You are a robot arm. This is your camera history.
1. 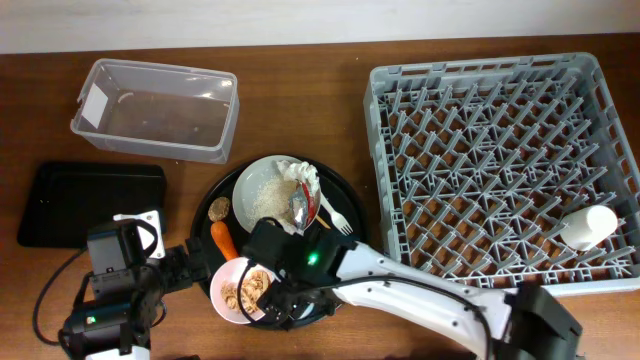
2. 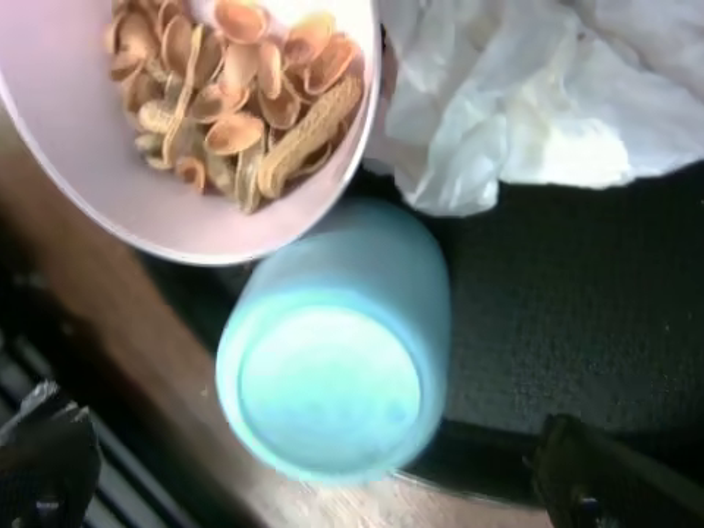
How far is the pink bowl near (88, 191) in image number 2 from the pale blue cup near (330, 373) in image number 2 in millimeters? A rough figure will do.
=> 102 mm
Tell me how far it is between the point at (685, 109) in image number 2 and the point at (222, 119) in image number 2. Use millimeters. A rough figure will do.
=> 133 mm
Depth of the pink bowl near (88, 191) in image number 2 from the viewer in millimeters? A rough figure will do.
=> 150 mm
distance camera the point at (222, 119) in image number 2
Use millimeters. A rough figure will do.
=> 156 mm
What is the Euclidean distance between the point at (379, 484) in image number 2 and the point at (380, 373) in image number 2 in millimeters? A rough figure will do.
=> 133 mm
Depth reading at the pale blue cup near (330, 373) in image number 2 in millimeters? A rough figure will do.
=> 113 mm
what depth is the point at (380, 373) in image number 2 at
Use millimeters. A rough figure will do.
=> 112 mm
